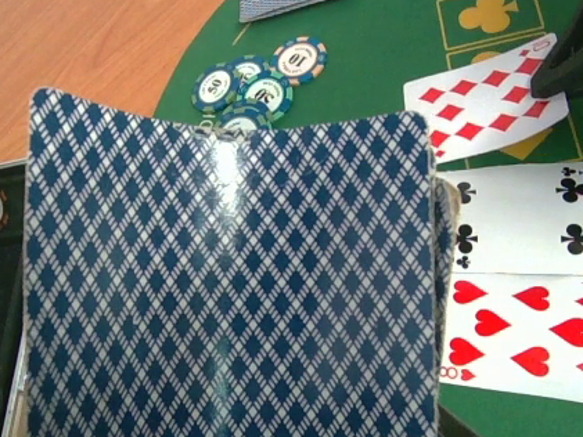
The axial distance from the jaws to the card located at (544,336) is 13.1 centimeters.
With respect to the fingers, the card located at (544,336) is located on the right.
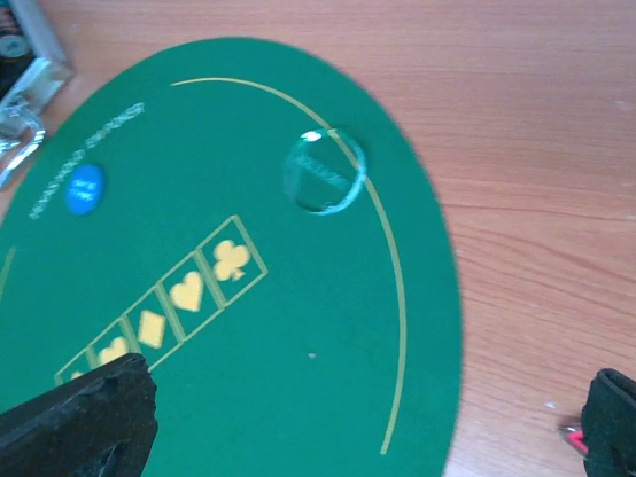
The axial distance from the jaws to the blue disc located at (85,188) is 30.5 centimeters.
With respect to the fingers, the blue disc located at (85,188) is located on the left.
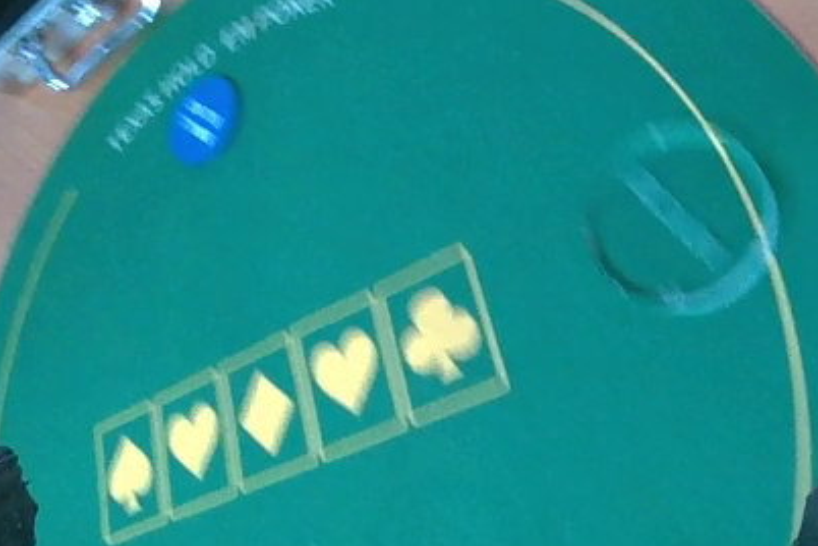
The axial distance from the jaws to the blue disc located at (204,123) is 31.4 centimeters.
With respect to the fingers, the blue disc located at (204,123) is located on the left.
